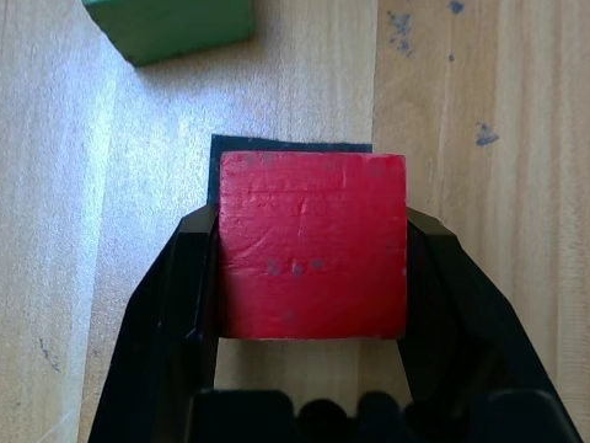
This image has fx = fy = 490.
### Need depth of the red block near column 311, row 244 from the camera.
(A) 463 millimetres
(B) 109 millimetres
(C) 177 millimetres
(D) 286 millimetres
B

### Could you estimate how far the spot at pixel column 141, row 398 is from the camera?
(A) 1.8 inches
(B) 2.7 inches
B

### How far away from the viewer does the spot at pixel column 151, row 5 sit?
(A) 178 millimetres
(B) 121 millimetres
B

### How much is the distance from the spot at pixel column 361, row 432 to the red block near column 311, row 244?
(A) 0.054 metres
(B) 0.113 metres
A

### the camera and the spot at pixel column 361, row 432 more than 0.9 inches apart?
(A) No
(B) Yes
B

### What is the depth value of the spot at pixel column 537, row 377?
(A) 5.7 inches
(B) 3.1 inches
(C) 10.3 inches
B

